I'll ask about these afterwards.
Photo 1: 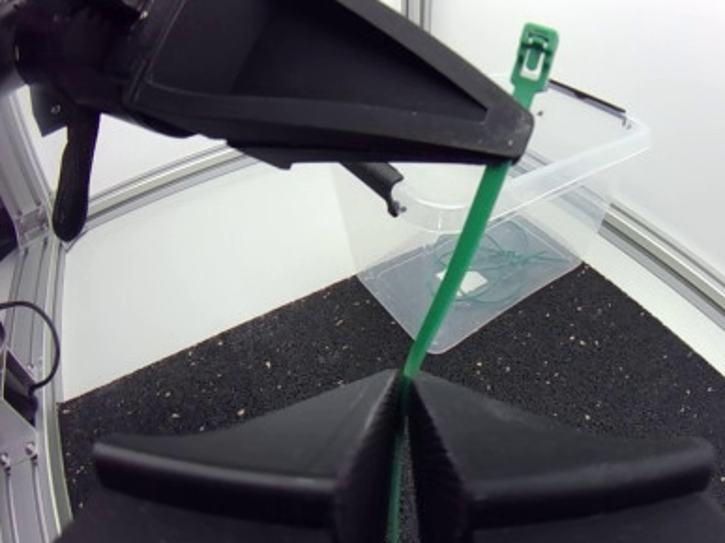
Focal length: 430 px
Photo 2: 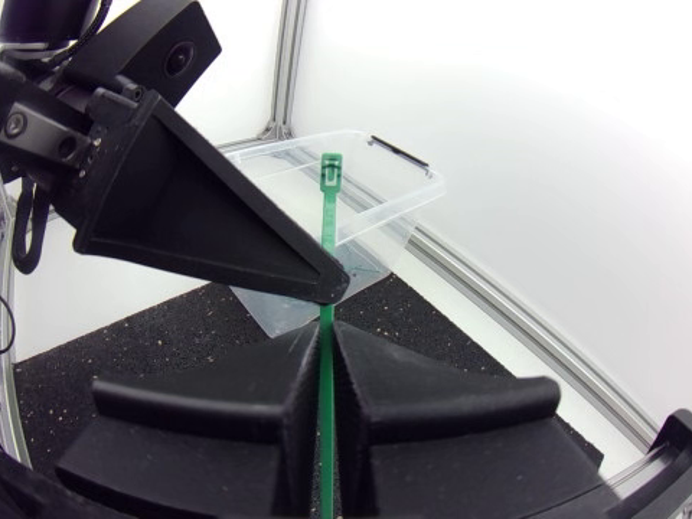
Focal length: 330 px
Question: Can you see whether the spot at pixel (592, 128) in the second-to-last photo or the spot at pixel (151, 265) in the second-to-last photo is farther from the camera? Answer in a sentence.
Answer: When the spot at pixel (592, 128) in the second-to-last photo and the spot at pixel (151, 265) in the second-to-last photo are compared by camera distance, the farther is the spot at pixel (151, 265) in the second-to-last photo.

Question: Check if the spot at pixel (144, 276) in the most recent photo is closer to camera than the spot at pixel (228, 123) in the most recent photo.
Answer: Yes.

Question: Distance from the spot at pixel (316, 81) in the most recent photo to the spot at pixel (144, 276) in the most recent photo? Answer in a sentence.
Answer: Between the spot at pixel (144, 276) in the most recent photo and the spot at pixel (316, 81) in the most recent photo, the distance is 0.552 m.

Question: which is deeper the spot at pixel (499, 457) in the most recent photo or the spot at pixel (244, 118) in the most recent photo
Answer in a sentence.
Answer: Looking at the spot at pixel (499, 457) in the most recent photo and the spot at pixel (244, 118) in the most recent photo, the one further back is the spot at pixel (244, 118) in the most recent photo.

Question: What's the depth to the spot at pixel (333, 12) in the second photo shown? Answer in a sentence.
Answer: The spot at pixel (333, 12) in the second photo shown lies at roughly 0.550 m from the camera.

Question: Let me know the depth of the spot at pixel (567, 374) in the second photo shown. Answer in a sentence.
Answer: From the lens, the spot at pixel (567, 374) in the second photo shown is about 0.423 m away.

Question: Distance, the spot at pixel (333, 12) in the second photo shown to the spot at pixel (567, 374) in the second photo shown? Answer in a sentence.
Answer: As the crow flies, the spot at pixel (333, 12) in the second photo shown to the spot at pixel (567, 374) in the second photo shown is 0.818 m.

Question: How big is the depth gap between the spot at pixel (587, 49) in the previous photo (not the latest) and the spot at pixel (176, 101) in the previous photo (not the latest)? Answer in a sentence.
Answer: Along the optical axis, the spot at pixel (587, 49) in the previous photo (not the latest) is offset behind the spot at pixel (176, 101) in the previous photo (not the latest) by 0.371 m.

